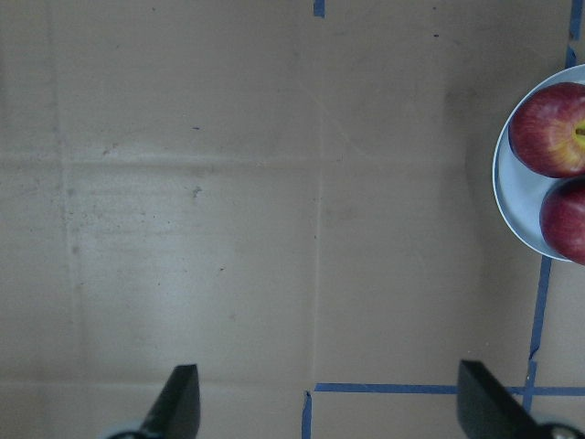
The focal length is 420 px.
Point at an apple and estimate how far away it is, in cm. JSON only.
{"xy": [547, 125], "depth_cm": 33.8}
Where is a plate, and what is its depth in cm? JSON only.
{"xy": [521, 189], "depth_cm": 40.8}
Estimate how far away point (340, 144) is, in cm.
40.7
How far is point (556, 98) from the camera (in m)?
0.339
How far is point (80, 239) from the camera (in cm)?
42.4
